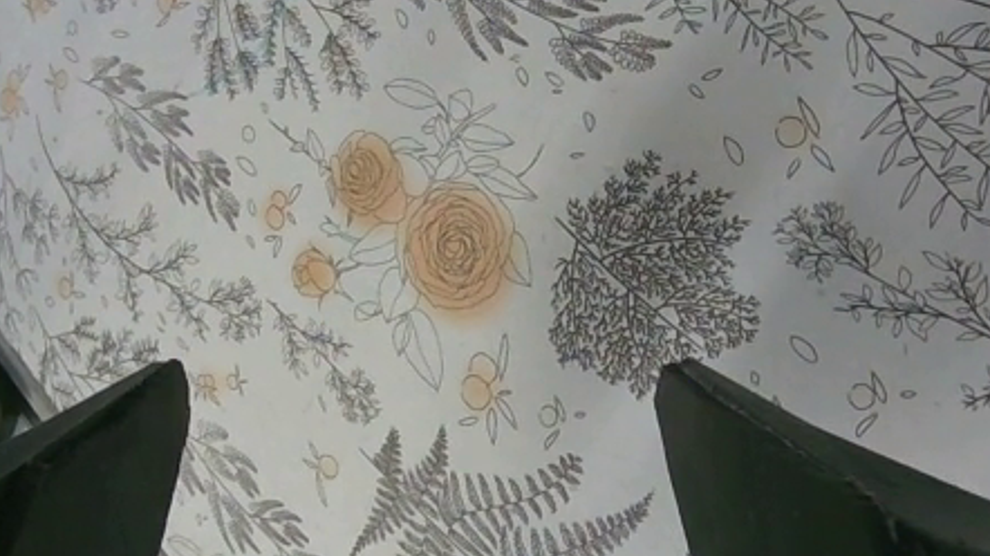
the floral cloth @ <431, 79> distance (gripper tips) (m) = 0.141
